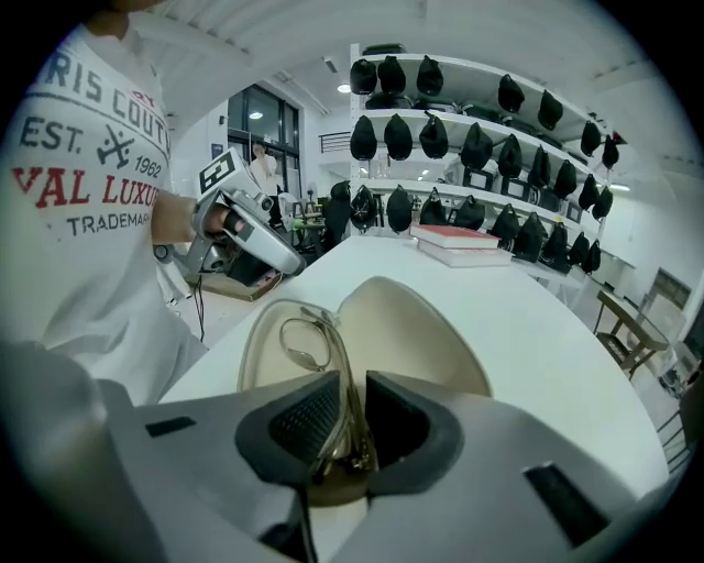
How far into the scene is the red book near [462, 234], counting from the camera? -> approximately 39.8 centimetres
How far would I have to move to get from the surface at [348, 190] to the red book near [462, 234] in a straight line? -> approximately 130.2 centimetres
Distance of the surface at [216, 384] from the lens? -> approximately 12.0 centimetres
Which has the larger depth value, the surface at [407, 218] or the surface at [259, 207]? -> the surface at [407, 218]
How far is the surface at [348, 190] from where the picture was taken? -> approximately 140.5 centimetres
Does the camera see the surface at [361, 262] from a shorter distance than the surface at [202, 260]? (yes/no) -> no
